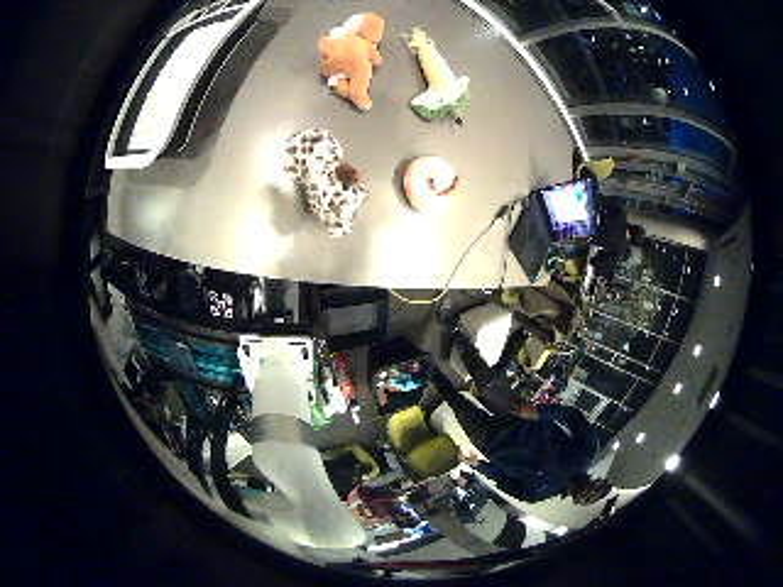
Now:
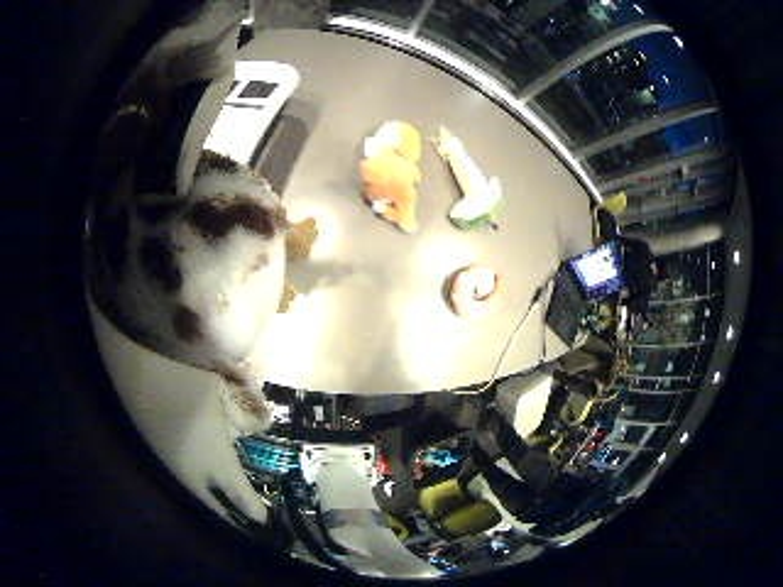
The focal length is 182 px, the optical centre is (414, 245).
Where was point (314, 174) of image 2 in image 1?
[277, 60]
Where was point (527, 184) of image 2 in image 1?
[505, 102]
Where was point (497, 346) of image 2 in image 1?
[453, 251]
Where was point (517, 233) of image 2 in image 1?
[484, 137]
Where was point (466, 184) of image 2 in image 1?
[431, 75]
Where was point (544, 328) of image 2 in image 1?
[505, 250]
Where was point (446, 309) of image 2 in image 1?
[397, 194]
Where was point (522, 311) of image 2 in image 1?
[483, 223]
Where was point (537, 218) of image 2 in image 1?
[511, 137]
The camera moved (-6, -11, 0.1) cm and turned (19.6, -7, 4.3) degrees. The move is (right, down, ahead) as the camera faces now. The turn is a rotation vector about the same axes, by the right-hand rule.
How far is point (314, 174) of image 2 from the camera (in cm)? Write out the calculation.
Same point in image 1: (277, 60)
Lens distortion: too large to triangulate
Depth by eye ≈ 30.7 cm
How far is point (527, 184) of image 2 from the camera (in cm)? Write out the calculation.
Same point in image 1: (505, 102)
Lens distortion: too large to triangulate
Depth by eye ≈ 56.6 cm
